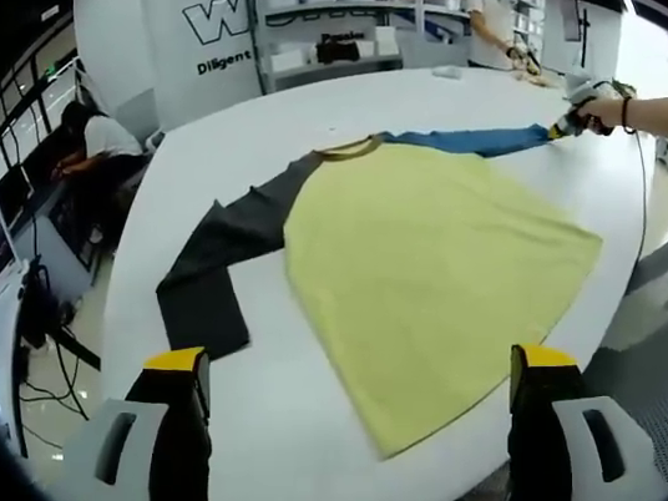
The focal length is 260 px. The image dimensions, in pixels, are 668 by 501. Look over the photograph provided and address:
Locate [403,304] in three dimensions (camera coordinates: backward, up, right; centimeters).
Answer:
(-22.9, -4.9, 6.1)

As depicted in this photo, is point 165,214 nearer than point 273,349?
No

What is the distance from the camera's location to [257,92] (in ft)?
7.13

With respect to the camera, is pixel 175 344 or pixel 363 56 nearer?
pixel 175 344

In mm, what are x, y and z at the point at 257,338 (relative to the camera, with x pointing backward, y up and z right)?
(-227, -80, -71)

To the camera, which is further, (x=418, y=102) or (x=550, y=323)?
(x=418, y=102)

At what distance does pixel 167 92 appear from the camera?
5.751 feet

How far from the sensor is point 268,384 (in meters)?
0.20

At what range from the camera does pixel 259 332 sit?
231mm

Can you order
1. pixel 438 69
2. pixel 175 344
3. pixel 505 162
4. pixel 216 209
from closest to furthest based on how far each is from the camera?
pixel 175 344, pixel 216 209, pixel 505 162, pixel 438 69

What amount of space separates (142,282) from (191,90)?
243.3 cm

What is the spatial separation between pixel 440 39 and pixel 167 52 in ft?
10.39

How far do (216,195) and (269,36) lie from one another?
95.90 inches

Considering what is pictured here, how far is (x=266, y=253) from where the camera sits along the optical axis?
0.982 feet

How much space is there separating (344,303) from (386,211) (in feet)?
0.44

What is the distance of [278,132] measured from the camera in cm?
56.4

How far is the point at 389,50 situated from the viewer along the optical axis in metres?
1.90

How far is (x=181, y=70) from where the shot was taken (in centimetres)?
169.3

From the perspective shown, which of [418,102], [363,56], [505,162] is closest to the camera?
[505,162]

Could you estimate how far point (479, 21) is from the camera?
38.70 inches

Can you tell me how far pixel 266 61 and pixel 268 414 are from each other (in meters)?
2.13

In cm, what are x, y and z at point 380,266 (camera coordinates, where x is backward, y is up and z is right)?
(-26.3, -1.6, 4.7)

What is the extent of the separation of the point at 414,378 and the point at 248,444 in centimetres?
14.3
